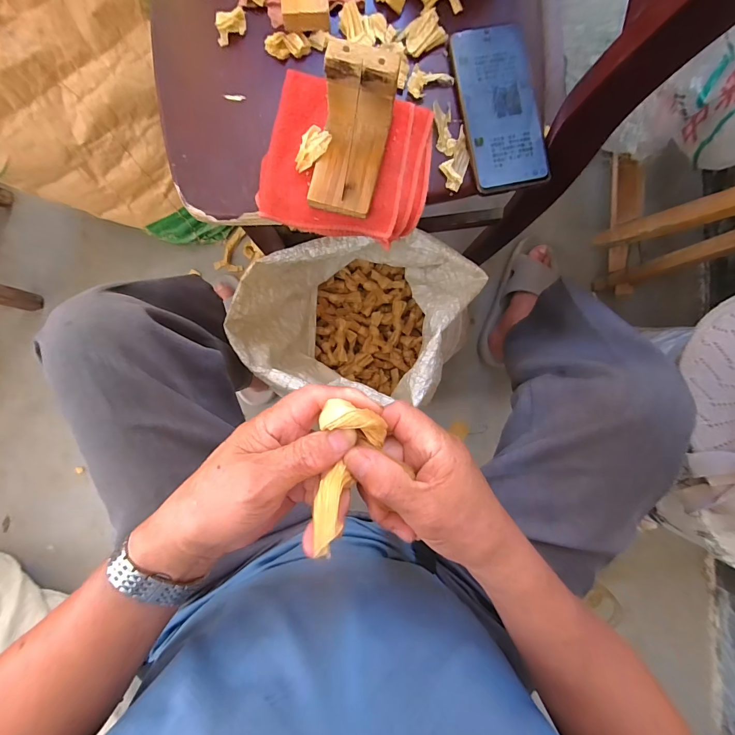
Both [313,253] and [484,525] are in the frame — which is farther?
[313,253]

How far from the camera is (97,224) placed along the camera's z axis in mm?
807

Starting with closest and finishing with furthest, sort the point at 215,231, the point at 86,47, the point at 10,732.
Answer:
1. the point at 10,732
2. the point at 86,47
3. the point at 215,231

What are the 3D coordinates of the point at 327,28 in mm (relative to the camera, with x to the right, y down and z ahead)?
(-40, -340, 371)

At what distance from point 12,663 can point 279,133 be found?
44.7 cm

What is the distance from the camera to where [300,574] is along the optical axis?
0.317 meters

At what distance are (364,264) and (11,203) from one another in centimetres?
81.0

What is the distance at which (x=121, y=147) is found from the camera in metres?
0.626

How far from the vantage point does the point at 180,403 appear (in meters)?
0.362

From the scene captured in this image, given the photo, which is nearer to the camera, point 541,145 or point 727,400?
point 541,145

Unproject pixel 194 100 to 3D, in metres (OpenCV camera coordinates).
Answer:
(-0.176, -0.271, 0.376)

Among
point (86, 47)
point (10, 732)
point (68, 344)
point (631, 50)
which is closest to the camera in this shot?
point (10, 732)

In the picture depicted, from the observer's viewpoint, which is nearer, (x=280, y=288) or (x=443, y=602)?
(x=443, y=602)

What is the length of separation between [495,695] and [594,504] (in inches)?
7.31

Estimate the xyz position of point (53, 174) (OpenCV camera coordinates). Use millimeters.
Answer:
(-520, -320, 613)

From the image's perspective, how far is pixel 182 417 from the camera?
1.190ft

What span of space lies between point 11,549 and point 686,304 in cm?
158.1

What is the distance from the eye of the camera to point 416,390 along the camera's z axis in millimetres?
474

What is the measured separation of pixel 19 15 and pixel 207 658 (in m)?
0.784

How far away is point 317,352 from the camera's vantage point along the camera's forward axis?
71.0 centimetres

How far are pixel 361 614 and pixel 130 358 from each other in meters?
0.295

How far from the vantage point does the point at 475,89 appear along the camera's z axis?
0.378 metres

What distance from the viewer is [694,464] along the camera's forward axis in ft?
1.438
